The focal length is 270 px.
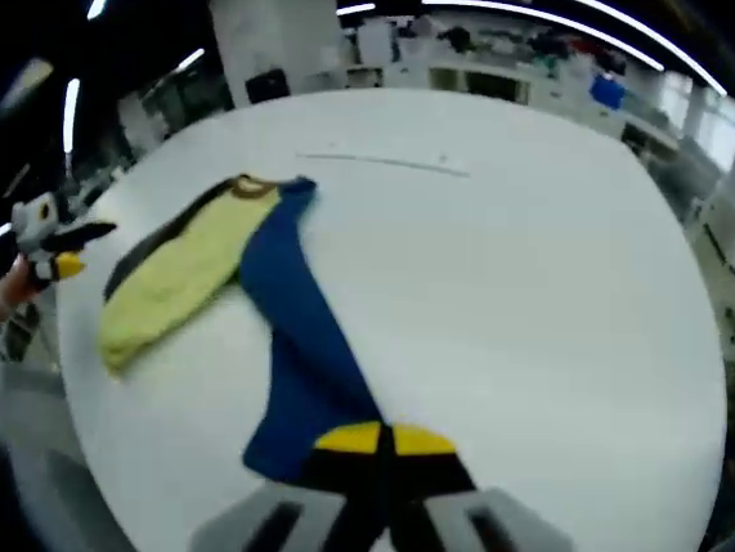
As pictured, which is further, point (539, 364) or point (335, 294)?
point (335, 294)

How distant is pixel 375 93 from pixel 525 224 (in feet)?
2.554

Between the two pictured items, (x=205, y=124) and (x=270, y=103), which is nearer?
(x=270, y=103)

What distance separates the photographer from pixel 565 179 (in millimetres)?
323

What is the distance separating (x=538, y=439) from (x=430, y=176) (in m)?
0.321

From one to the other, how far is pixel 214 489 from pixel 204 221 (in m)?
0.345

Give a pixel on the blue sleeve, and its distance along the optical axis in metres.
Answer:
(303,337), 0.165 metres

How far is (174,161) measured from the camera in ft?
2.367

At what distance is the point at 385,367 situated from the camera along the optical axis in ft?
0.589

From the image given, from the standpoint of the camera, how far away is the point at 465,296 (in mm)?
209

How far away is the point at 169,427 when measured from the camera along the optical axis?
158 millimetres

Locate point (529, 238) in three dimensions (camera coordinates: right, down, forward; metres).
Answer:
(0.168, -0.042, 0.245)

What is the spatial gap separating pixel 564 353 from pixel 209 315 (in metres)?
0.315

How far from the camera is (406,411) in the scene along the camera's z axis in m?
0.157

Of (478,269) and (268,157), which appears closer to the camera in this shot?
(478,269)

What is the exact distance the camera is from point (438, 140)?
42.3 cm

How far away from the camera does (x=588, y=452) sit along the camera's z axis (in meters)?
0.108

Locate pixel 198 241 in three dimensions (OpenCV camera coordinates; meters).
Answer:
(-0.224, -0.050, 0.307)
